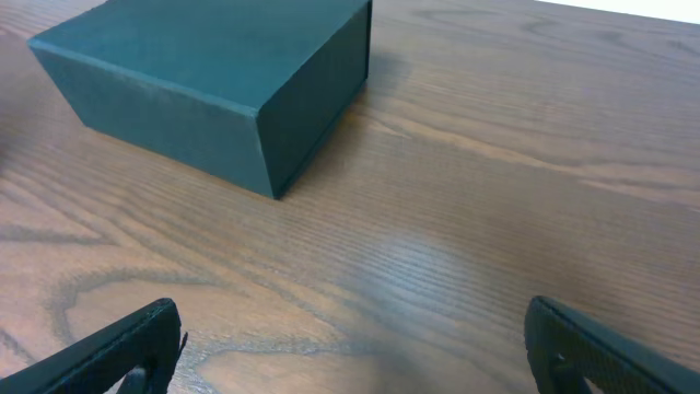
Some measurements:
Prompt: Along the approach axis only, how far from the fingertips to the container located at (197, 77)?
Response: 16.6 cm

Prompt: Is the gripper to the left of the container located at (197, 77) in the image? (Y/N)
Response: N

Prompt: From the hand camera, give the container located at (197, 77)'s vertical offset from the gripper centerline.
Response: up: 4.6 cm

